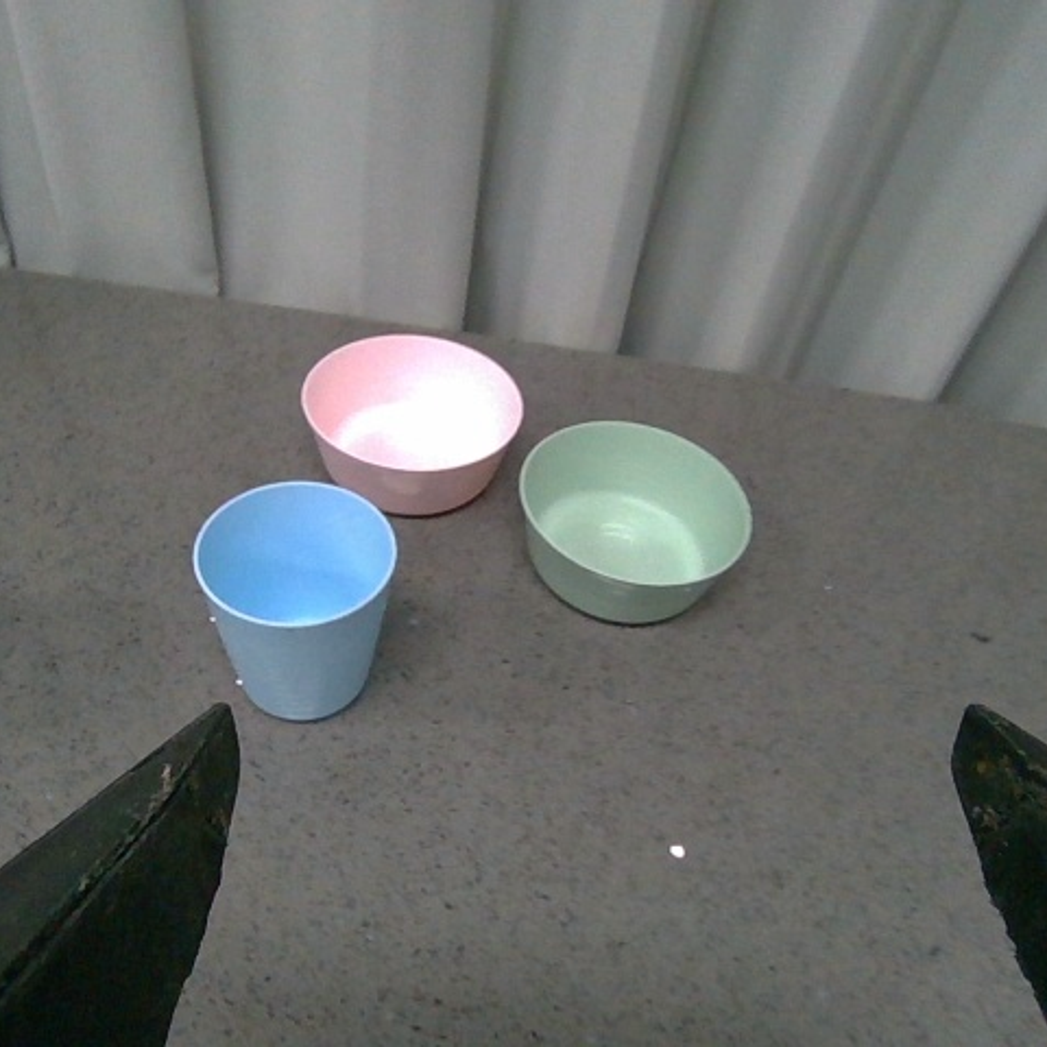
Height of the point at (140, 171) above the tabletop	8.7 cm
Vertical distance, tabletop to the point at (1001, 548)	0.0 cm
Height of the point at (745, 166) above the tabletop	13.5 cm
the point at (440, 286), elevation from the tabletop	3.3 cm
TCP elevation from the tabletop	24.8 cm
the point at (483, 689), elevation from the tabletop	0.0 cm
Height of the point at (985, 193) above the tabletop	14.7 cm
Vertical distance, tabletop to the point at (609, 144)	14.5 cm
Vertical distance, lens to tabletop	33.3 cm
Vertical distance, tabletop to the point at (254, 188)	8.1 cm
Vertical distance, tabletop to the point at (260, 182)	8.5 cm
